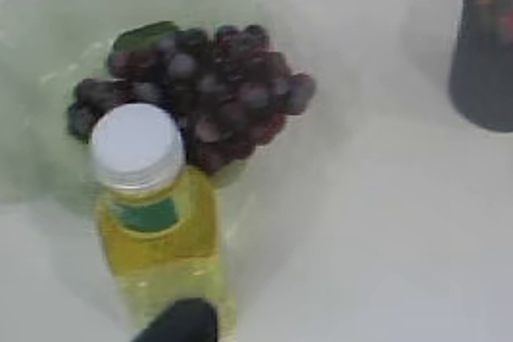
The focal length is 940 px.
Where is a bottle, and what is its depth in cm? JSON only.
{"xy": [156, 212], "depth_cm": 46.0}
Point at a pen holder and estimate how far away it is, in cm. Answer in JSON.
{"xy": [502, 81], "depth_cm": 64.3}
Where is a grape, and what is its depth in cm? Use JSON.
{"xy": [302, 85], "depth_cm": 61.3}
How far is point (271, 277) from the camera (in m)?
0.620
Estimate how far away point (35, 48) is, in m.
0.682
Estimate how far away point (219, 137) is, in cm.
58.3
